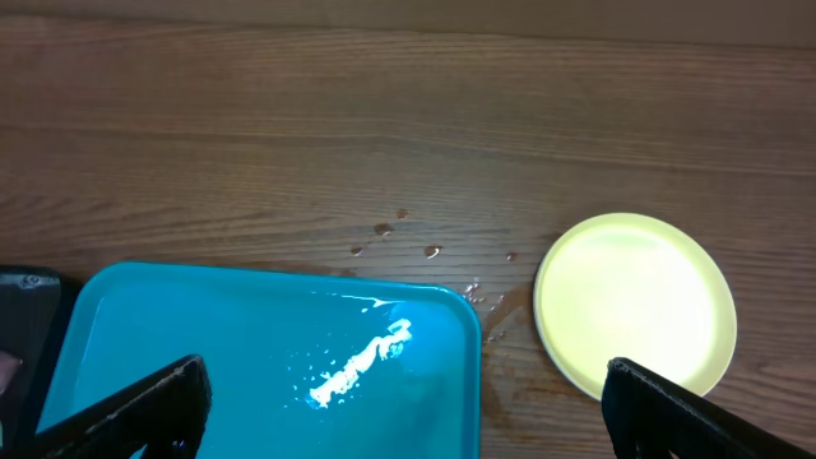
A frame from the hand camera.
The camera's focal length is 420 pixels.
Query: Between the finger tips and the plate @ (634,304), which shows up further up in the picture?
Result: The plate @ (634,304) is further up in the picture.
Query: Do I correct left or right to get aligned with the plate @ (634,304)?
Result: I'd say right.
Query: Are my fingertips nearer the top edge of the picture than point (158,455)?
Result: Yes.
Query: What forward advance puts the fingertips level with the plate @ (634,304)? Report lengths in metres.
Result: Looks like 0.273 m.
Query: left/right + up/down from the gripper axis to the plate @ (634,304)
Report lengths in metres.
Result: Go 0.228 m right and 0.169 m down.
